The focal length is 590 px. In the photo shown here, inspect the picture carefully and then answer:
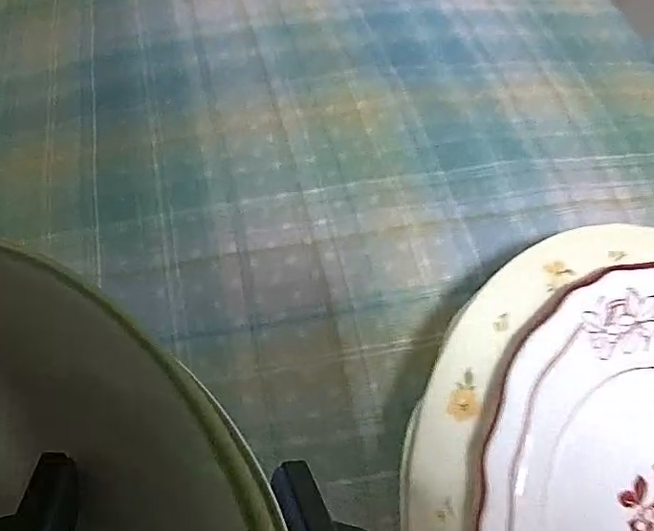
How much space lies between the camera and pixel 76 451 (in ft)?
0.34

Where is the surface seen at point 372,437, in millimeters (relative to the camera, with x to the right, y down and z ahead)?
(19, 65, 219)

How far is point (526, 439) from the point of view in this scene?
175 mm

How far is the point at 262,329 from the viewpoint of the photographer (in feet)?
0.78

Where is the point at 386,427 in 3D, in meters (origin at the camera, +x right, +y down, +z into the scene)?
(0.025, 0.061, 0.221)

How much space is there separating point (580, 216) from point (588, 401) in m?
0.11

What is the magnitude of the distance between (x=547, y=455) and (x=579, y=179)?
0.522 feet

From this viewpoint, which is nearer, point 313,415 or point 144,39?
point 313,415

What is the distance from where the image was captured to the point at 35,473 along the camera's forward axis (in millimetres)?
95

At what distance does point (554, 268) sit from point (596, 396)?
4.9 cm

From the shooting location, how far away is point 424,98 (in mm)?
307

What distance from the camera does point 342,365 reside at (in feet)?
0.76

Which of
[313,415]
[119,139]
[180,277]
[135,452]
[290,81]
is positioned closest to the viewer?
[135,452]

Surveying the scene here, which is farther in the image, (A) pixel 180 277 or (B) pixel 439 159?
(B) pixel 439 159

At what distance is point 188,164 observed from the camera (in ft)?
0.91

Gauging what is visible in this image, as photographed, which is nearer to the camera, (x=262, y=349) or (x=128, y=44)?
(x=262, y=349)

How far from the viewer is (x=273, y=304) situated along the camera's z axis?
243 mm

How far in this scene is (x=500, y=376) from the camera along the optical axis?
0.19 m

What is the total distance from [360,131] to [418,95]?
4.4 centimetres

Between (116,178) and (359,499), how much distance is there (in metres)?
0.18

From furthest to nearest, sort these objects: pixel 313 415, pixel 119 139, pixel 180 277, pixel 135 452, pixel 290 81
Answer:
1. pixel 290 81
2. pixel 119 139
3. pixel 180 277
4. pixel 313 415
5. pixel 135 452

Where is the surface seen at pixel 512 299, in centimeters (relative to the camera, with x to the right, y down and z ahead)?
(6.7, 1.1, 20.3)

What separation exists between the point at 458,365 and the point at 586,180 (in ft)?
0.52
